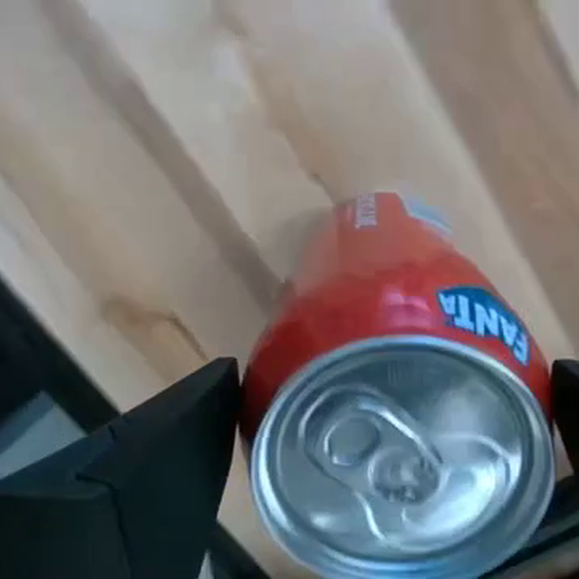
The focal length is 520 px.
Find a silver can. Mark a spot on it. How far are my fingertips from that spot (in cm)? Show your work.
Where the fingertips would meet: pixel (409, 380), depth ≈ 10.9 cm
Silver can: pixel (404, 473), depth ≈ 9.0 cm
Ahead = object depth - fingertip depth = 9.0 - 10.9 = -1.9 cm
Right of the fingertips ≈ -0.3 cm
Down from the fingertips ≈ 1.3 cm
Distance = √(ahead² + right² + down²) = √((-1.9)² + (-0.3)² + 1.3²) = 2.3 cm
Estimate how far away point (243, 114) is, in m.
0.19
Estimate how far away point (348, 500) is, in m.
0.09
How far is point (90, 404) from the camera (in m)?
0.23
